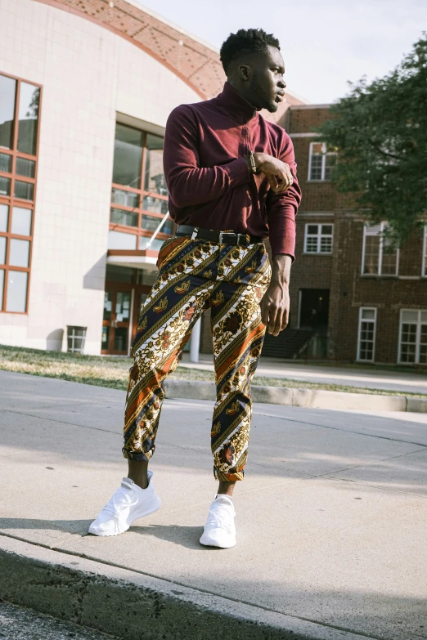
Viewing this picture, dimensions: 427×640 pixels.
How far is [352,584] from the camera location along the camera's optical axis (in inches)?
99.5

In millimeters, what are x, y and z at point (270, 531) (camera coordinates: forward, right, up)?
(3129, 241, -899)

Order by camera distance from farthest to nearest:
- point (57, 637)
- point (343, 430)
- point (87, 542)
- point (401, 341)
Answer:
point (401, 341), point (343, 430), point (87, 542), point (57, 637)

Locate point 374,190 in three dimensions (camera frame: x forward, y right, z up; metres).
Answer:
(24.23, 5.29, 4.28)

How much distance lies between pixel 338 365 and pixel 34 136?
48.6 ft

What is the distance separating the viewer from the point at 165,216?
23469 millimetres

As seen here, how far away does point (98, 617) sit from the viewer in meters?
2.37

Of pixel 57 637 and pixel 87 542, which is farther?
pixel 87 542

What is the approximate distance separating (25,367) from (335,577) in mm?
7601

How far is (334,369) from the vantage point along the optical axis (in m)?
25.9

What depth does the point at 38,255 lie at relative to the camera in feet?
67.0

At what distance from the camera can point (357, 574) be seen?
2635 mm

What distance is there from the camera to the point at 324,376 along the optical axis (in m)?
19.8

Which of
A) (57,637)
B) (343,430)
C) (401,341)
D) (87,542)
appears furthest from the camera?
(401,341)

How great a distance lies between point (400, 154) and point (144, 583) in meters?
23.5

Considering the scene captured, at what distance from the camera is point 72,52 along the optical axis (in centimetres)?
2097

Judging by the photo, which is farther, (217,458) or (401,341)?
(401,341)

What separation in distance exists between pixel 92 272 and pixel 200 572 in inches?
787

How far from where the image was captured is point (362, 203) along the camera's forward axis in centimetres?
2467

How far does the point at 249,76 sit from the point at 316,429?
3.88m

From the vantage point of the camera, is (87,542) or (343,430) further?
(343,430)

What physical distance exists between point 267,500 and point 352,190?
22250mm

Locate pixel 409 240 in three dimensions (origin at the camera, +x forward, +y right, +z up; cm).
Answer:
(3203, 851, 345)
